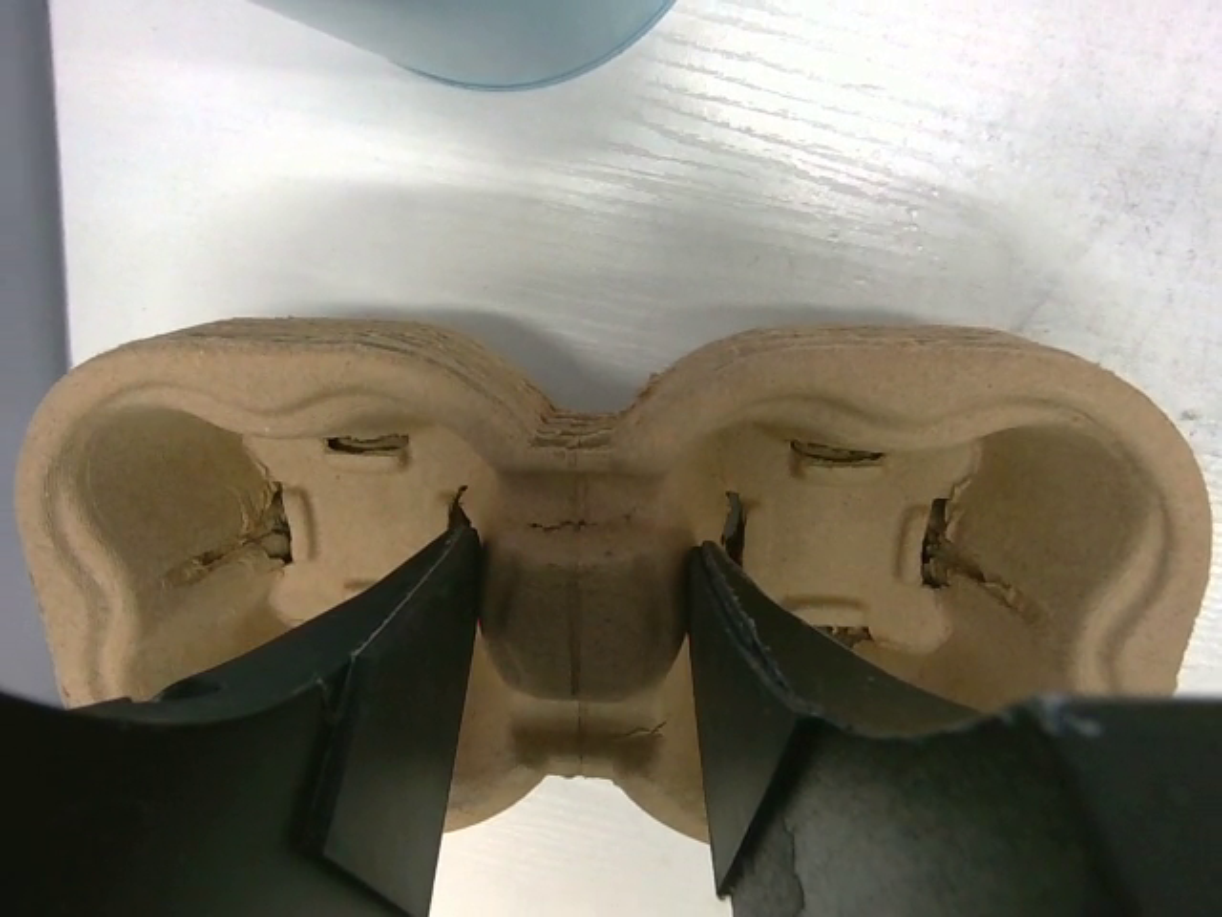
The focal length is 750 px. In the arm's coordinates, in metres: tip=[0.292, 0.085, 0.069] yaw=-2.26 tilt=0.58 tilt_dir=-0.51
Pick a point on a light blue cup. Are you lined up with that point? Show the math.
Light blue cup: pixel (531, 39)
Where the gripper would land: (581, 553)
Offset right in the picture ≈ -0.016 m
Offset up in the picture ≈ 0.100 m
Picture right, in the arm's axes = (cos(yaw), sin(yaw)) = (cos(-2.26), sin(-2.26)) = (-0.636, -0.772)
Picture up, in the arm's axes = (-sin(yaw), cos(yaw)) = (0.772, -0.636)
Move = offset right * picture right + offset up * picture up = -0.016 * (-0.636, -0.772) + 0.100 * (0.772, -0.636) = (0.087, -0.051) m
Target = tip + move = (0.292, 0.085) + (0.087, -0.051) = (0.379, 0.034) m
Distance to move = sqrt(0.087^2 + (-0.051)^2) = 0.101 m
Lined up (within 0.02 m)? 0.101 >= 0.02, so no
